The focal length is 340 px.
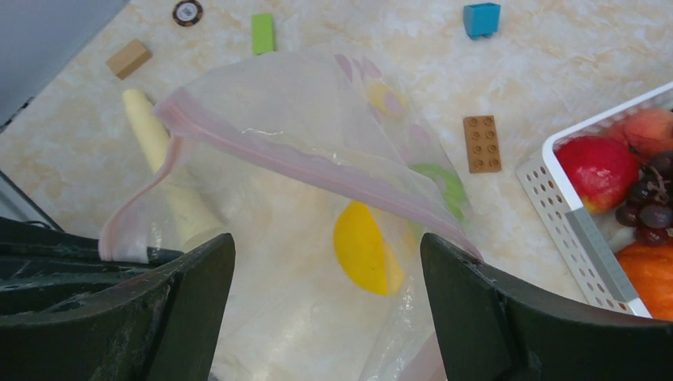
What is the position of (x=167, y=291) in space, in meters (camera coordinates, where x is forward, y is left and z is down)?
(0.088, 0.044, 0.025)

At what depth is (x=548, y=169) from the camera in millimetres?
294

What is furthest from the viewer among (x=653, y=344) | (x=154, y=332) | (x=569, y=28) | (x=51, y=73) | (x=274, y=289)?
(x=51, y=73)

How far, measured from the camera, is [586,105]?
1.271 ft

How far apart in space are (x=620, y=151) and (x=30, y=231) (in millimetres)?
410

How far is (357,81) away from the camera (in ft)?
1.345

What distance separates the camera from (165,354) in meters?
0.086

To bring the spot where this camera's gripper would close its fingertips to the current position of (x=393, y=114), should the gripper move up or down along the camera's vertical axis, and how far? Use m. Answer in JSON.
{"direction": "up", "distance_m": 0.111}

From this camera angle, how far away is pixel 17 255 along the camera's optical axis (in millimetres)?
119

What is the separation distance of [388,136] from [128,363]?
353mm

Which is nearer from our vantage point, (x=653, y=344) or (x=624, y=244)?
(x=653, y=344)

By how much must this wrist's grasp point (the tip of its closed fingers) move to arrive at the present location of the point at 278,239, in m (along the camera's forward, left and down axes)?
(0.229, 0.060, 0.031)

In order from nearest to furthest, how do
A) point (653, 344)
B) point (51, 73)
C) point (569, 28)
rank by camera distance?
point (653, 344) < point (569, 28) < point (51, 73)

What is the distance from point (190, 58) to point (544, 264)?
0.477m

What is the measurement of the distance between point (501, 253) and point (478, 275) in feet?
0.981

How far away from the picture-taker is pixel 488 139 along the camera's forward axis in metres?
0.376

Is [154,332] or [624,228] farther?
[624,228]

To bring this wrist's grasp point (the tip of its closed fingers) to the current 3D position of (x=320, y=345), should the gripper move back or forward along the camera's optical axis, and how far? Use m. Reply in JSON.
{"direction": "forward", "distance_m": 0.204}

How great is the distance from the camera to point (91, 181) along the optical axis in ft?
1.330

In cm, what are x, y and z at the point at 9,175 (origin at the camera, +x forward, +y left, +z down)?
(41.3, 39.9, -2.1)

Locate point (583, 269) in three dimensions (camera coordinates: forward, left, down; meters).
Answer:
(0.324, -0.236, 0.073)

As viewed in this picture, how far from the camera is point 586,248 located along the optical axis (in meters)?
0.290

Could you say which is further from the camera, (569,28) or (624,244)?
(569,28)

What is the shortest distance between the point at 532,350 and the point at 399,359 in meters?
0.307

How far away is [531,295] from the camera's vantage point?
8.1cm

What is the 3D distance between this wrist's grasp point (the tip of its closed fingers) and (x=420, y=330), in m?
0.244

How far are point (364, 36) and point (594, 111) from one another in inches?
10.99
